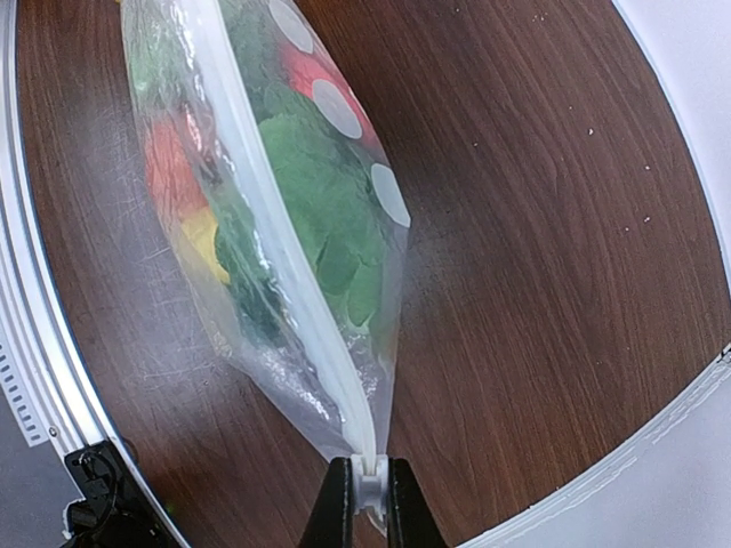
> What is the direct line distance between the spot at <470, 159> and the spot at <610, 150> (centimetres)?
16.6
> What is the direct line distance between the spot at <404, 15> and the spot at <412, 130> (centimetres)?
12.5
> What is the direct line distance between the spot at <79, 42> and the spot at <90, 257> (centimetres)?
23.7
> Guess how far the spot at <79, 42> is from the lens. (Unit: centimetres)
27.8
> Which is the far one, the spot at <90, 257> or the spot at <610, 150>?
spot at <610, 150>
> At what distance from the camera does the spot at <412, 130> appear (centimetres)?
31.4
